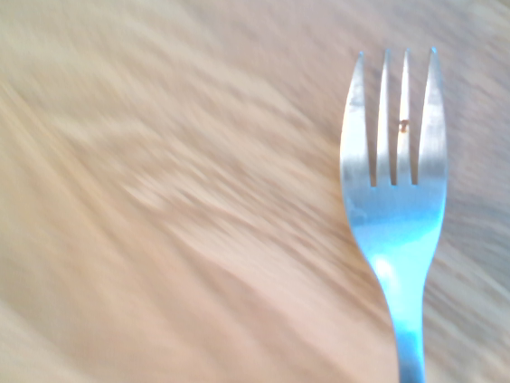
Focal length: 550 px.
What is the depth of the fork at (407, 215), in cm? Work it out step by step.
True size ~ 2.7 cm
Edges: (346, 215), (443, 215)
Size in pixels = 443 - 346 = 97 px
Distance from the camera = focal length * true size / size in pixels = 550 * 2.7 / 97 = 15.3 cm
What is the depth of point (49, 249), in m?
0.16
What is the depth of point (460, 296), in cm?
16.0
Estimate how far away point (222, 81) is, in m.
0.17
